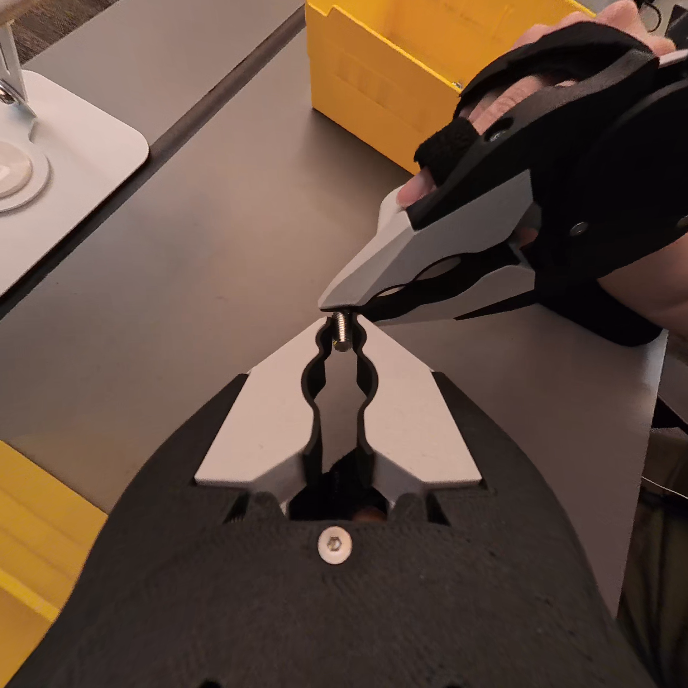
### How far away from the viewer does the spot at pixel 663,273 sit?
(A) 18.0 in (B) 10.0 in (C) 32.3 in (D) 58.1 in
B

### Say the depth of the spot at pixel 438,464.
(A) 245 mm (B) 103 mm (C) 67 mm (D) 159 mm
C

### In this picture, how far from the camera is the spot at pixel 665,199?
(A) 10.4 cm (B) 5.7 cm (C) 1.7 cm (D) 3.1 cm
A

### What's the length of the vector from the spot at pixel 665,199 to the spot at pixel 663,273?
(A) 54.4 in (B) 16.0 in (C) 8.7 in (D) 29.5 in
C

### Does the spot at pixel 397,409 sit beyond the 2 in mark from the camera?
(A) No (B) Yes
B

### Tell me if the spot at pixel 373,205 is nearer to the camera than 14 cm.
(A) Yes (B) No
B

